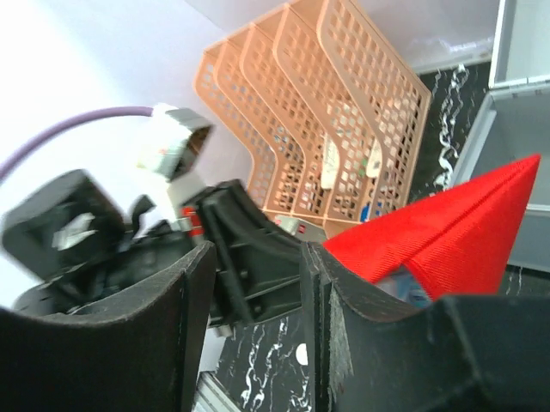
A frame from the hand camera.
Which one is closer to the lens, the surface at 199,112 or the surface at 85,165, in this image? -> the surface at 85,165
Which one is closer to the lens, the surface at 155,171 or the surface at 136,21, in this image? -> the surface at 155,171
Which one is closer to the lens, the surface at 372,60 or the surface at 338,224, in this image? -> the surface at 372,60
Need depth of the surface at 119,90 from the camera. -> 60.9 cm
